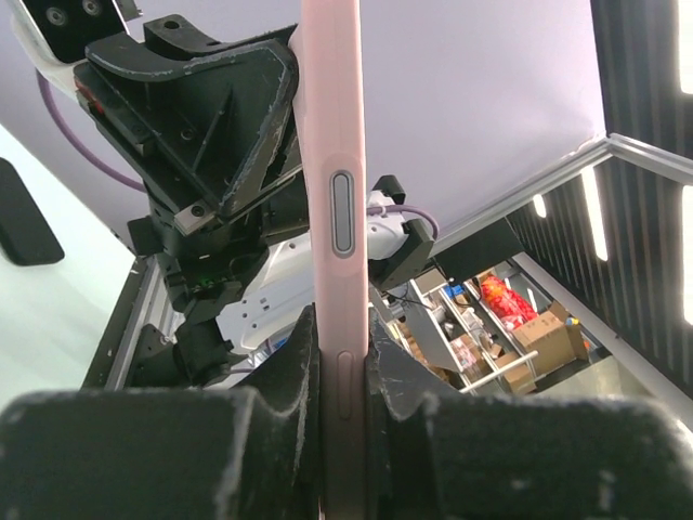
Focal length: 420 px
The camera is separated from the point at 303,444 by 7.1 centimeters.
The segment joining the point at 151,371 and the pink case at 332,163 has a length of 56.1 centimeters.
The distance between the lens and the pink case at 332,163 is 9.2 centimeters.
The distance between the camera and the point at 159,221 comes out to 26.7 centimeters.
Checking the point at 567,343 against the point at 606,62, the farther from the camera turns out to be the point at 567,343.
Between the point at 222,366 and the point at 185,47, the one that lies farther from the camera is the point at 222,366.
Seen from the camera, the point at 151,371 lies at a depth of 56.0 centimeters.
